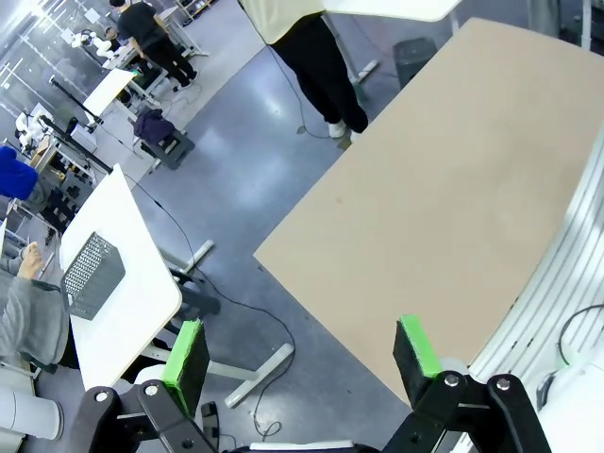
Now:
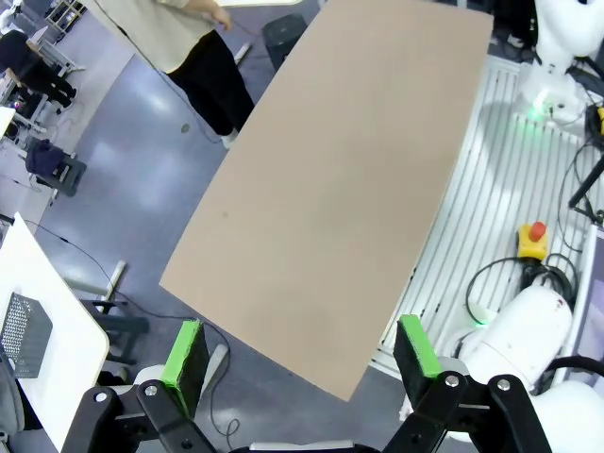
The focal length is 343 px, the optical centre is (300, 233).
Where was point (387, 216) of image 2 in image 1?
[503, 233]
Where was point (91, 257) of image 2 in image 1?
[178, 230]
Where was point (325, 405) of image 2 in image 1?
[374, 431]
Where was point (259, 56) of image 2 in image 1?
[385, 73]
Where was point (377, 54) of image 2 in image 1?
[509, 79]
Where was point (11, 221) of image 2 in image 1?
[109, 170]
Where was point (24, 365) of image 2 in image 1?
[81, 304]
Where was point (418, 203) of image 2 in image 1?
[535, 226]
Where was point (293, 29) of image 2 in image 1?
[423, 52]
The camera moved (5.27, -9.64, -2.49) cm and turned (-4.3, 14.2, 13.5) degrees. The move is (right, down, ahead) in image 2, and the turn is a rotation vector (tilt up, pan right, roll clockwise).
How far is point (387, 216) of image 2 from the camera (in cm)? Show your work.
Match in image 1: (503, 233)
Lens distortion: too large to triangulate
Depth ≈ 75.1 cm
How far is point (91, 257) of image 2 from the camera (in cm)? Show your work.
Match in image 1: (178, 230)
Lens distortion: too large to triangulate
Depth ≈ 232.2 cm
